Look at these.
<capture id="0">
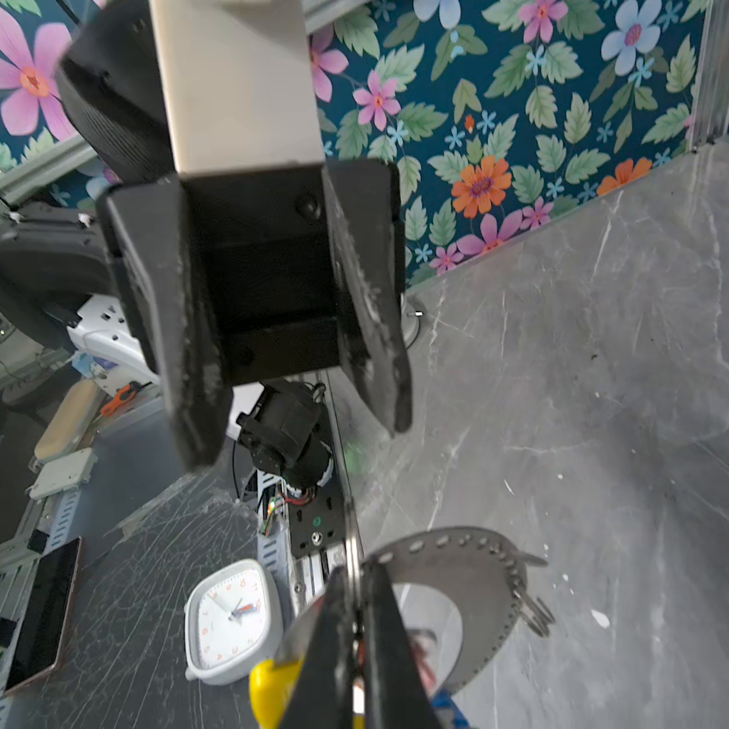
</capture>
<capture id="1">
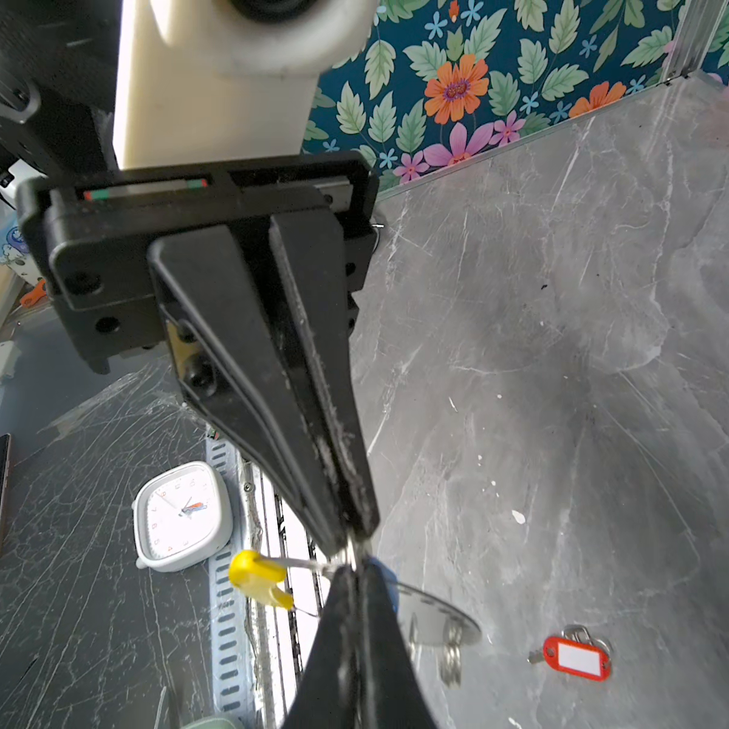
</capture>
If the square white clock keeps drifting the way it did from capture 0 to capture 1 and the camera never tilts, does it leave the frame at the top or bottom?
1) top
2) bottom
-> 1)
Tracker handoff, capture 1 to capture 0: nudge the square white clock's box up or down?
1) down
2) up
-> 1)
